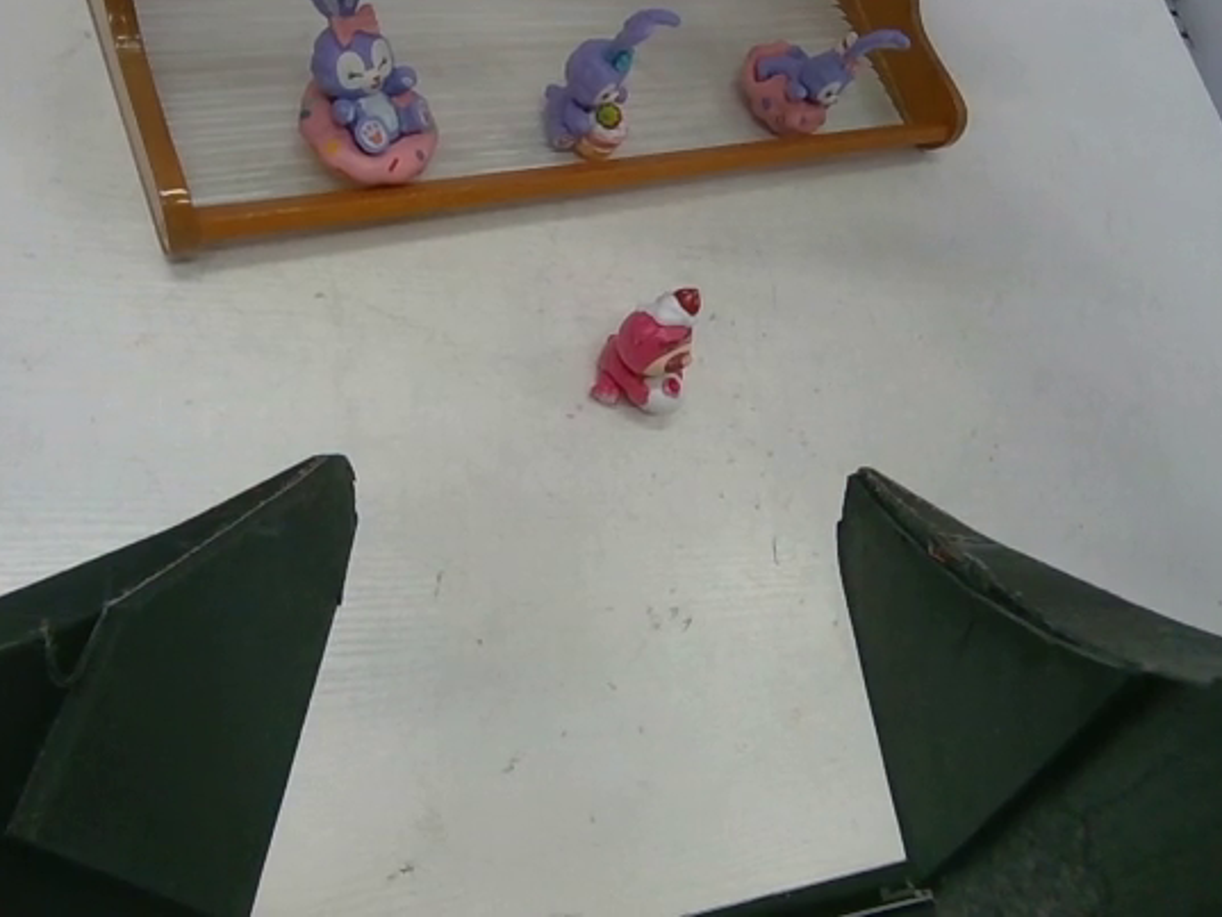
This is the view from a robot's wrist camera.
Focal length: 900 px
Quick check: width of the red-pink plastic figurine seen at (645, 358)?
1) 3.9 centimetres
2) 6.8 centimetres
1
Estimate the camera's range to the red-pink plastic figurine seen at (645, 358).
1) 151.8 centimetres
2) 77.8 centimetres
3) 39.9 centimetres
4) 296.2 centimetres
3
